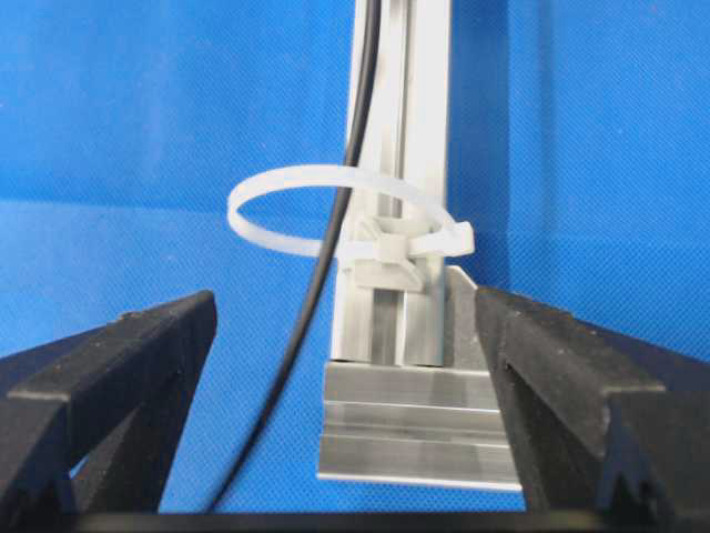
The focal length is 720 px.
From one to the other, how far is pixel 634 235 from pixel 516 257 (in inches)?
1.47

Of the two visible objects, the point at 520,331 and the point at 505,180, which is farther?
the point at 505,180

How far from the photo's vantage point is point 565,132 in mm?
237

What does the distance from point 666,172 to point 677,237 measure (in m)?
0.02

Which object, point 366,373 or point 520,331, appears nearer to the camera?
point 520,331

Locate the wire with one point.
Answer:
(322, 277)

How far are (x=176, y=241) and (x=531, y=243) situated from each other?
112mm

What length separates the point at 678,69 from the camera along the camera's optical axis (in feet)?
0.79

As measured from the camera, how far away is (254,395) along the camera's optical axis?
8.45 inches

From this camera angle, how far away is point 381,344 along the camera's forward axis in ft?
0.63

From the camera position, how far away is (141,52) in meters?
0.25

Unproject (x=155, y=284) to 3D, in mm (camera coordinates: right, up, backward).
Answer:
(-61, -3, -226)

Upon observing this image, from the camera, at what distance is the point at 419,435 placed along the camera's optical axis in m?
0.18

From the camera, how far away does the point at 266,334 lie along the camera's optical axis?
0.22m

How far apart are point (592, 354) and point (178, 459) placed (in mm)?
142

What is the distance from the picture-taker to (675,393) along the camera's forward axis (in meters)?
0.09

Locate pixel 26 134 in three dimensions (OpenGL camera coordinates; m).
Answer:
(-0.110, 0.048, -0.245)

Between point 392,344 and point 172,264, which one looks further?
point 172,264
